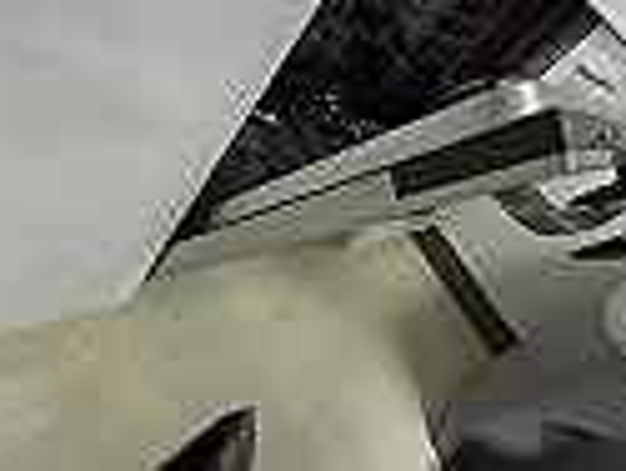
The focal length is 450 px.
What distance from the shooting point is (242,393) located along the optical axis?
3.106 ft

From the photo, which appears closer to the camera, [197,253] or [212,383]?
[197,253]

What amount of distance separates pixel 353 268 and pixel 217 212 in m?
0.783

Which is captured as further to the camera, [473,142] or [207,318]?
[207,318]

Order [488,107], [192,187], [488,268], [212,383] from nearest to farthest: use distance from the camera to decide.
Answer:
[488,107]
[192,187]
[212,383]
[488,268]

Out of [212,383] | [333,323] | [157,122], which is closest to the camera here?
[157,122]

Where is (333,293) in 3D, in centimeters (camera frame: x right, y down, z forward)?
(5.7, 16.1, 127.2)

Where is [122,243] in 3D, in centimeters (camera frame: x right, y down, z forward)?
(-26.9, 1.1, 64.7)

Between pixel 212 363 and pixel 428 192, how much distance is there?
687 millimetres

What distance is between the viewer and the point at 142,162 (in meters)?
0.515

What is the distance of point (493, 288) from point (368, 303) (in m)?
0.478

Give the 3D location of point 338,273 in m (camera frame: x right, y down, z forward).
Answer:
(0.074, 0.110, 1.335)

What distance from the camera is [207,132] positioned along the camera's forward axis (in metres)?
0.517

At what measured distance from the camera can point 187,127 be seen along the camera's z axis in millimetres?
494

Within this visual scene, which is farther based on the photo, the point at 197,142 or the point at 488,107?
the point at 197,142

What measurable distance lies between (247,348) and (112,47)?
75.6 centimetres

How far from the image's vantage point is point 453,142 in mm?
386

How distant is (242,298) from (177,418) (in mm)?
316

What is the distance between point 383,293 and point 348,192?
94.5cm

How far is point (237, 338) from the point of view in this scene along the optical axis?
3.327 ft

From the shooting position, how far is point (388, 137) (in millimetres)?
446

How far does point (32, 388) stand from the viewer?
2.457ft

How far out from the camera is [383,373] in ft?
3.952
